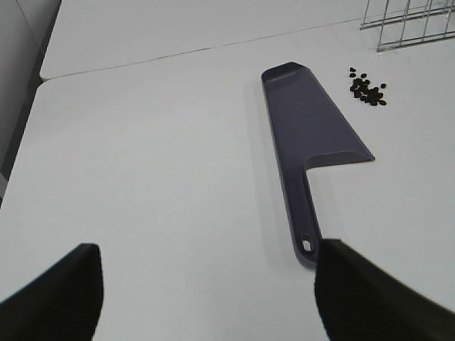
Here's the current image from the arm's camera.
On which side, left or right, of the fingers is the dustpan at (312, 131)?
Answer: Right.
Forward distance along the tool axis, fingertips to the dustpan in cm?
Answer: 38.1 cm.
